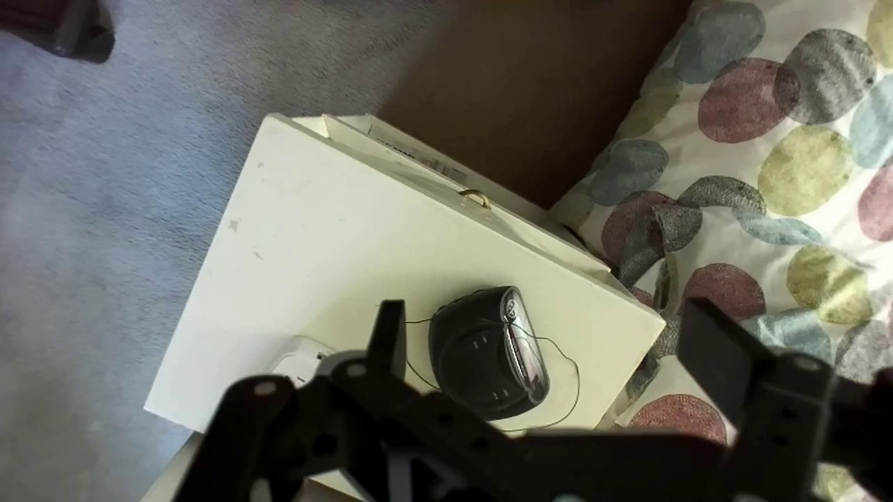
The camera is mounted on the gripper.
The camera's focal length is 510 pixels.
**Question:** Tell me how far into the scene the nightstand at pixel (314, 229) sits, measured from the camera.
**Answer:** 51.2 centimetres

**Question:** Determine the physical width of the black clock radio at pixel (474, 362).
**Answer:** 10.9 centimetres

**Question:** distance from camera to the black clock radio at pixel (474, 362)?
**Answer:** 49.7 centimetres

